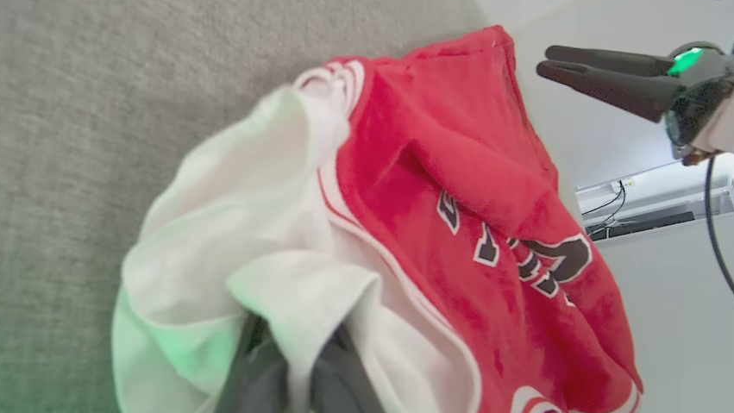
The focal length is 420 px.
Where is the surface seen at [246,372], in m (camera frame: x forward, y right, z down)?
(0.069, -0.020, 0.028)

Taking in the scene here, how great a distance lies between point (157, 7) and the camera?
10.1 centimetres

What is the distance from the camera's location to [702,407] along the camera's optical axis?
121.3cm

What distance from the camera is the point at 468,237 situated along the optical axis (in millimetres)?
204

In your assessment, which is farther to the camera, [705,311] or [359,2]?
[705,311]

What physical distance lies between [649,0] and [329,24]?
824 millimetres

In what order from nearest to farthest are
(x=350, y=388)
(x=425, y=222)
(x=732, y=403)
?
1. (x=350, y=388)
2. (x=425, y=222)
3. (x=732, y=403)

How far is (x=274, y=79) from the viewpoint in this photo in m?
0.129

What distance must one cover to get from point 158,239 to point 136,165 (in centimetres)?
1.8

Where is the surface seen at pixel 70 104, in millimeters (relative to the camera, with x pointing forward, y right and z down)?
(79, -59, -21)

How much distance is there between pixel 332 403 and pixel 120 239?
2.18 inches

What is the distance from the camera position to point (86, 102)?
82mm

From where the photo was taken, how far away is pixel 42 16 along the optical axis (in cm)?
7.8

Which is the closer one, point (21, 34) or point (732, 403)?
point (21, 34)

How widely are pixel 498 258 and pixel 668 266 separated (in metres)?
1.473

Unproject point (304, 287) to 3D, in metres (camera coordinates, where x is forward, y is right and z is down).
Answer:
(0.079, -0.011, 0.015)

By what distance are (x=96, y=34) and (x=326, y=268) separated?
0.071m

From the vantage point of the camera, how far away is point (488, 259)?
21.4 centimetres

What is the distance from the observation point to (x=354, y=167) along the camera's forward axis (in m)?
0.142

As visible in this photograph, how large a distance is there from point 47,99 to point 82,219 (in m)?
0.024

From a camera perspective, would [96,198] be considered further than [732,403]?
No

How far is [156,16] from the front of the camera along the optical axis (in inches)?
3.94

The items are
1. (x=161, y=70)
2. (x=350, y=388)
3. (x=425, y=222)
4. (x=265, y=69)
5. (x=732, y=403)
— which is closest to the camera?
(x=350, y=388)
